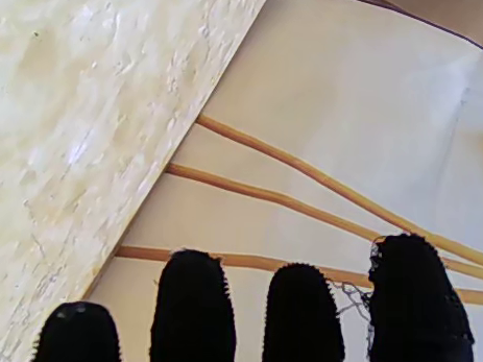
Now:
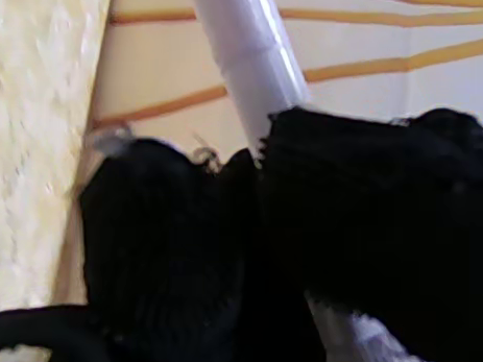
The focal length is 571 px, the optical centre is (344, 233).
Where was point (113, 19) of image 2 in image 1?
[169, 169]
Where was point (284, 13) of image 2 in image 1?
[317, 214]
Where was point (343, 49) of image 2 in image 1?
[359, 259]
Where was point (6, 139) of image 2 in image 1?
[58, 250]
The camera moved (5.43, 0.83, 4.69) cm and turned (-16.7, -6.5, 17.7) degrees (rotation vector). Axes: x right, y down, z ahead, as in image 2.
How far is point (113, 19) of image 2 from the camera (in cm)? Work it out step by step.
Match in image 1: (169, 169)
Lens distortion: small
With the camera's turn undone = (169, 169) rotated by (16.7, 6.5, -17.7) degrees = (191, 48)
Disparity in x = 191 − 113 = 78 px
Pixels from centre = 191 − 344 = -153 px
Depth = (focal length × move right − pixels from centre × move ahead) ÷ disparity = (571 × 5.43 − (-153) × 4.69) ÷ 78 = (3100.53 − (-717.57)) ÷ 78 = 3818.1 ÷ 78 = 48.9 cm
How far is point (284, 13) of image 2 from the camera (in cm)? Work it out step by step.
Match in image 1: (317, 214)
Lens distortion: small
With the camera's turn undone = (317, 214) rotated by (16.7, 6.5, -17.7) degrees = (350, 43)
Disparity in x = 350 − 284 = 66 px
Pixels from centre = 350 − 344 = 6 px
Depth = (focal length × move right − pixels from centre × move ahead) ÷ disparity = (571 × 5.43 − 6 × 4.69) ÷ 66 = (3100.53 − 28.14) ÷ 66 = 3072.39 ÷ 66 = 46.6 cm
